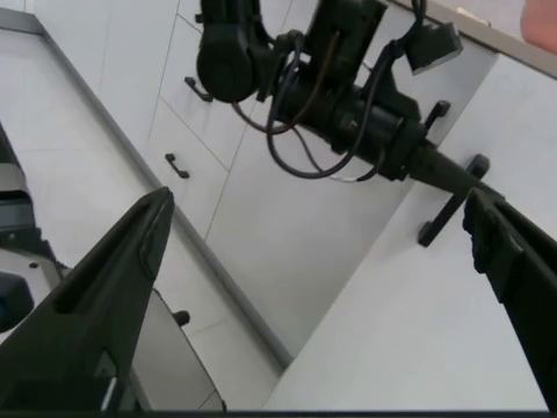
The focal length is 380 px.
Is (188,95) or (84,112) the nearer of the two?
(188,95)

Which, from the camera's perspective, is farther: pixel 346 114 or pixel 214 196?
pixel 214 196

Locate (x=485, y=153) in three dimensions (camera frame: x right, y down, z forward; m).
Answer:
(0.261, -0.069, 0.466)

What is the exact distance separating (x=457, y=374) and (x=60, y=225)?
0.949m

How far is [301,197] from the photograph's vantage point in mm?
730

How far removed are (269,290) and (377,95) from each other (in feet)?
1.943

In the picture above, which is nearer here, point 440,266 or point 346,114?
point 346,114

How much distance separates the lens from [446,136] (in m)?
0.500

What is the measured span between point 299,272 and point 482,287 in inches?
13.94

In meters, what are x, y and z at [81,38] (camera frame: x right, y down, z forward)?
(-0.726, -0.629, 1.435)

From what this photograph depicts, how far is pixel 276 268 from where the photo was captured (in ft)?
2.697

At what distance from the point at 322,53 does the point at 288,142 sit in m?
0.404

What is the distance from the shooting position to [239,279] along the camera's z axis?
0.940m

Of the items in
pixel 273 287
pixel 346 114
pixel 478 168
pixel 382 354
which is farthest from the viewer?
pixel 273 287

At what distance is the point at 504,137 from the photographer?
1.469 feet

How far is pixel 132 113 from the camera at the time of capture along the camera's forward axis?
1.273 meters

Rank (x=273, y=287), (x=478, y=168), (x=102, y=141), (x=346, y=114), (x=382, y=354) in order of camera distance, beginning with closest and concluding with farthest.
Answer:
(x=346, y=114)
(x=478, y=168)
(x=382, y=354)
(x=273, y=287)
(x=102, y=141)

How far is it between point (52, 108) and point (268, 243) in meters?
1.016

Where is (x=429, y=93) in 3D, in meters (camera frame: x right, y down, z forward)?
(0.207, -0.157, 0.511)

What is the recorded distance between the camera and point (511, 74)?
0.433 m

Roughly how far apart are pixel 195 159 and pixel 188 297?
14.05 inches

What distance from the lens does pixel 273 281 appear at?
2.743ft

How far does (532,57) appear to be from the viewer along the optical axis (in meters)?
0.411
